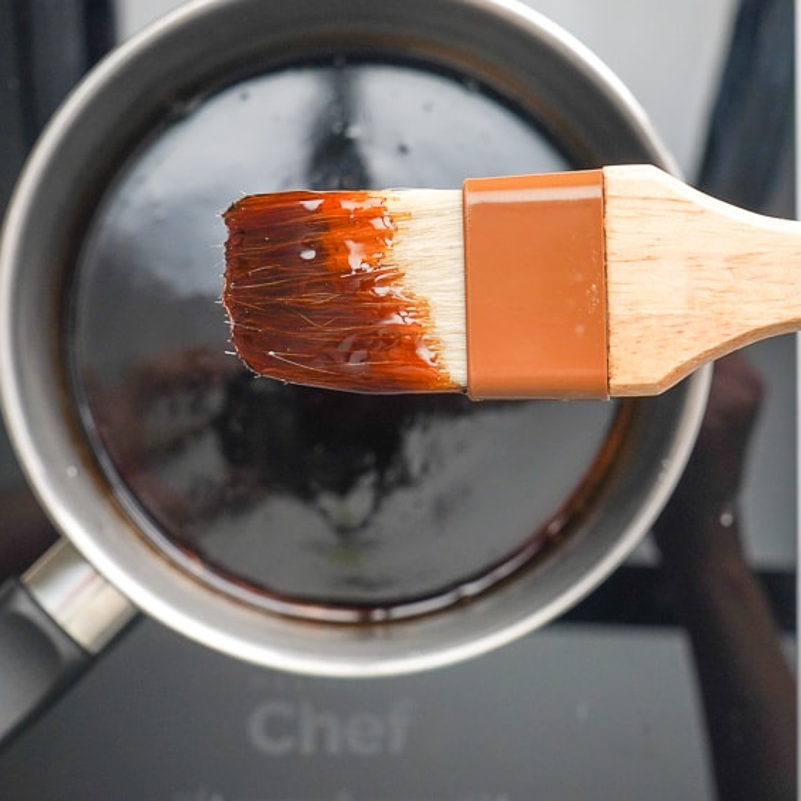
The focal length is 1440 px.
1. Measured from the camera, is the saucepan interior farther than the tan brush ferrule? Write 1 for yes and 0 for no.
1
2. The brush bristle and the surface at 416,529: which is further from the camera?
the surface at 416,529
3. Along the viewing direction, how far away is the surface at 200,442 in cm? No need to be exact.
35 centimeters
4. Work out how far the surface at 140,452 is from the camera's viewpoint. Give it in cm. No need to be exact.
35 centimeters
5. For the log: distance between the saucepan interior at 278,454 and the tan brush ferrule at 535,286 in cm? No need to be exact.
10 centimeters
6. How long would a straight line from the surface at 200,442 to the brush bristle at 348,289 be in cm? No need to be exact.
9 centimeters
